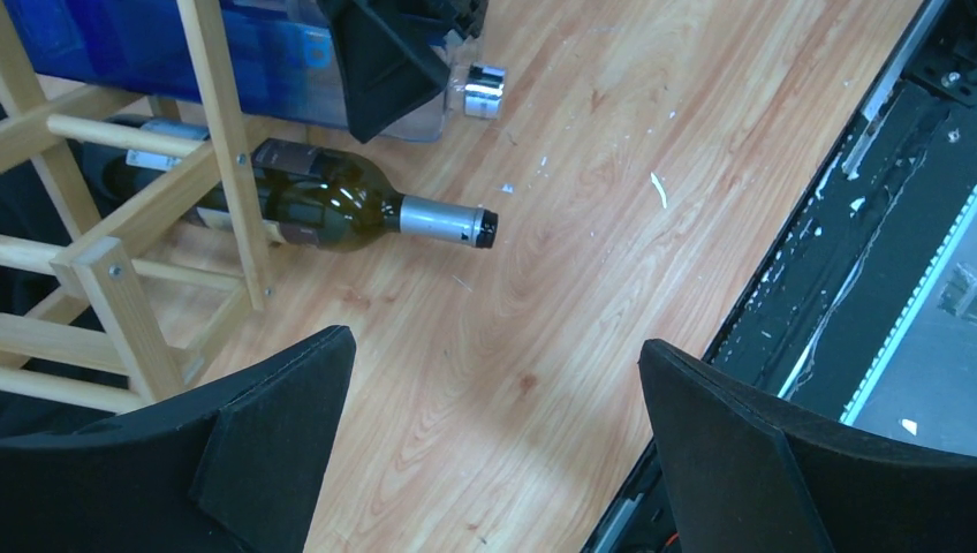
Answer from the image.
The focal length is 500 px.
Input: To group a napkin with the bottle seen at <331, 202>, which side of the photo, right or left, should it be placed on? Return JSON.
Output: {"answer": "left"}
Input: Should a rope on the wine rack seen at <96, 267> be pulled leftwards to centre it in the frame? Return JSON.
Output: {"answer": "no"}
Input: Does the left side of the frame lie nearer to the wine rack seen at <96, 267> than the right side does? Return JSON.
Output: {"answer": "yes"}
